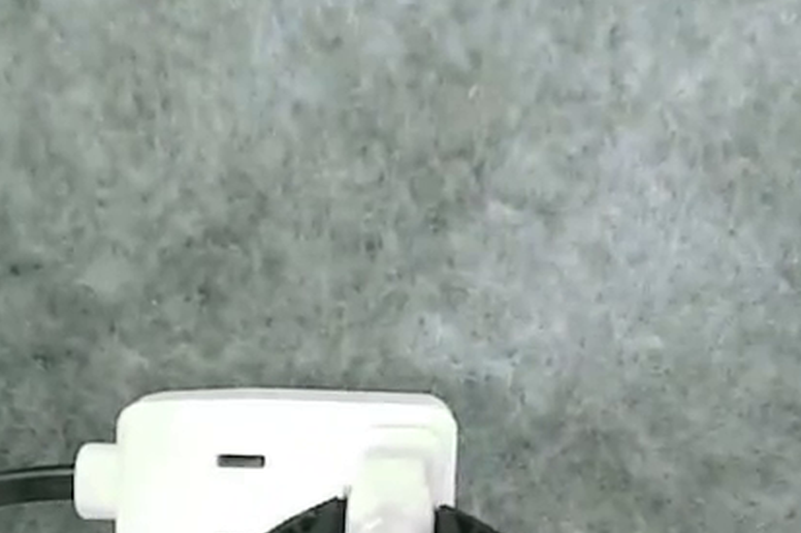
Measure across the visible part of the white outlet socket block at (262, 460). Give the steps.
Real size ≈ 5.5 cm
Opposite edges: (90, 518), (442, 401)
Size in pixels = √((442 − 90)² + (518 − 401)²) = 371 px
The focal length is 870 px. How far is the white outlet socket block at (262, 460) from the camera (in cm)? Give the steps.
Distance = focal length × real size / size in pixels = 870 × 5.5 / 371 = 12.9 cm
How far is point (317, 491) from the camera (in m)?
0.122
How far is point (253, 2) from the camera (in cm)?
12.9
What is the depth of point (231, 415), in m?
0.124
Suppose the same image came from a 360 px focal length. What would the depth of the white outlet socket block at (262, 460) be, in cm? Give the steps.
Distance = focal length × real size / size in pixels = 360 × 5.5 / 371 = 5.3 cm
